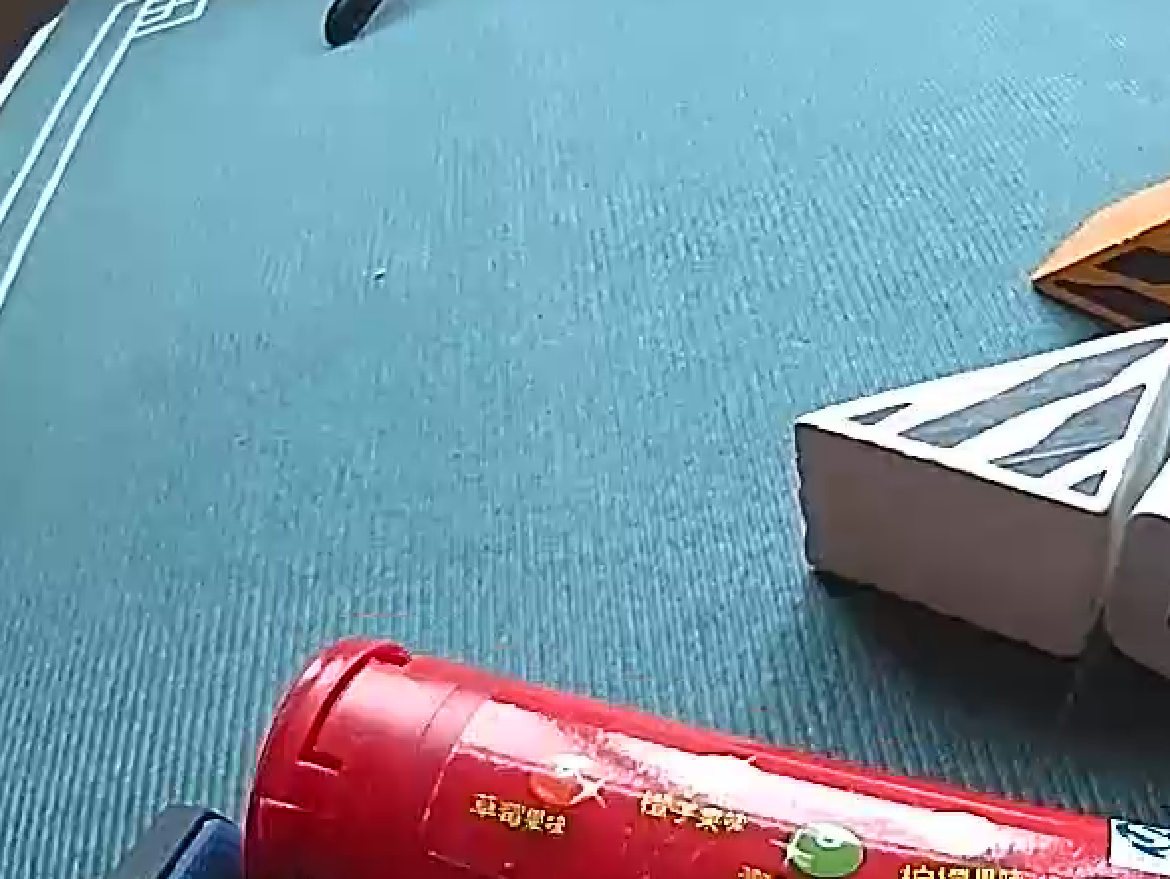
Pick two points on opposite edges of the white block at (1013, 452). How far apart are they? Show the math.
True span ≈ 3.8 cm
Endpoints: (856, 397), (1138, 496)
Span in the image = √((1138 - 856)² + (496 - 397)²) = 299 px
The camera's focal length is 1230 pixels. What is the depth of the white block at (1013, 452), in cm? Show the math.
Distance = focal length × true span / span in the image = 1230 × 3.8 / 299 = 15.6 cm
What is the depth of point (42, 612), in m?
0.185
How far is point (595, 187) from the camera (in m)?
0.258
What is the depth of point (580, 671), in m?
0.168
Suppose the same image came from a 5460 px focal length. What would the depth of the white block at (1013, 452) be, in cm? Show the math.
Distance = focal length × true span / span in the image = 5460 × 3.8 / 299 = 69.4 cm
